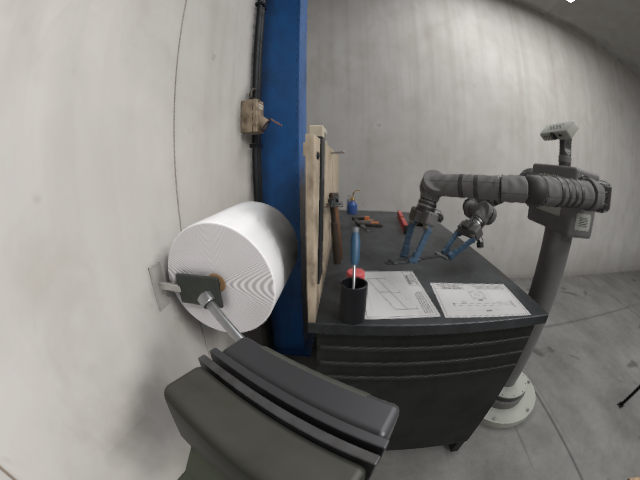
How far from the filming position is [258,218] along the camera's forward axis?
649 mm

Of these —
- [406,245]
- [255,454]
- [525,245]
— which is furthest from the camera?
[525,245]

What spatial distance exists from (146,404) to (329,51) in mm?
2857

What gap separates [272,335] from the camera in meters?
1.571

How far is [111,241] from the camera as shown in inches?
16.62

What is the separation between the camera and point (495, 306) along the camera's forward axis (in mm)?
626

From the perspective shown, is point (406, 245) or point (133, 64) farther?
point (406, 245)

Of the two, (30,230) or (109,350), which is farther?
(109,350)

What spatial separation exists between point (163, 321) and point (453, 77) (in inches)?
116.13

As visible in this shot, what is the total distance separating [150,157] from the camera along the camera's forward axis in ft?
1.731

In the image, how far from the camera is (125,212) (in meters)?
0.462

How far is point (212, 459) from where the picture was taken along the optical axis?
96 mm

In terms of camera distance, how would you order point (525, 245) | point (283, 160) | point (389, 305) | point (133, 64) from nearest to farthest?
point (133, 64) < point (389, 305) < point (283, 160) < point (525, 245)

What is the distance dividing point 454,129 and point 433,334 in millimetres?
2331

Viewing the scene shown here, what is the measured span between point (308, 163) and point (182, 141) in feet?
1.457

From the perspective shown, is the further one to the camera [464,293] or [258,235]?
[464,293]

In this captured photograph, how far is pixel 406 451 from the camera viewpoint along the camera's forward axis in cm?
87.4

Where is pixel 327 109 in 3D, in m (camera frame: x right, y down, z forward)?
(0.073, -1.262, 2.259)

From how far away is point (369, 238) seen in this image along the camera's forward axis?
1287 mm

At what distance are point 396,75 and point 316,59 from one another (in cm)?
80.4

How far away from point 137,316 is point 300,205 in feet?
3.288

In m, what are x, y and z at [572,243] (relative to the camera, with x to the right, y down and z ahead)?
(3.461, 0.048, 2.294)

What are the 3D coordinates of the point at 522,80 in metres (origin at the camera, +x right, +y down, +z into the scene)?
(2.286, -1.800, 1.844)
